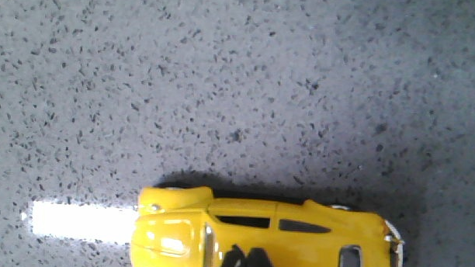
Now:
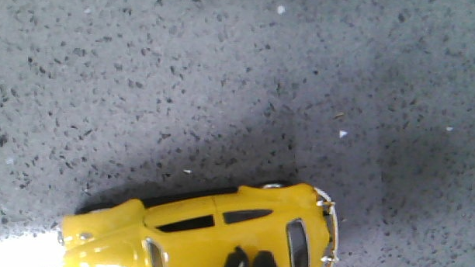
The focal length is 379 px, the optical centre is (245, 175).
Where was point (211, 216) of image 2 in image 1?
moved
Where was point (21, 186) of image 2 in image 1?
[383, 172]
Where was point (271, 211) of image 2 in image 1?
moved
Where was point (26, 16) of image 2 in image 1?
[438, 19]
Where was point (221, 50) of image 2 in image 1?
out of view
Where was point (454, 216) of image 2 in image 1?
out of view
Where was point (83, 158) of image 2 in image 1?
[446, 159]
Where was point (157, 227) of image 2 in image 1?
moved
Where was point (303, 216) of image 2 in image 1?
moved
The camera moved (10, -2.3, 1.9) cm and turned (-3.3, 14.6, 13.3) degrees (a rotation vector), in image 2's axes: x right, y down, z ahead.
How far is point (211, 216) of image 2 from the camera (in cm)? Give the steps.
In image 1: it moved, so can't triangulate
Depth ≈ 13.2 cm
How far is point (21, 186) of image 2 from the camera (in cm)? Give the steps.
In image 1: (383, 172)
Lens distortion: small
Corrected for the turn = (383, 172) rotated by (3.3, -14.6, -13.3) degrees = (275, 132)
Disparity in x = 275 − 21 = 254 px
Pixels from centre = 275 − 245 = 30 px
Depth = (focal length × move right − pixels from centre × move ahead) ÷ disparity = (379 × 10 − 30 × 1.9) ÷ 254 = (3790 − 57) ÷ 254 = 3733 ÷ 254 = 14.7 cm
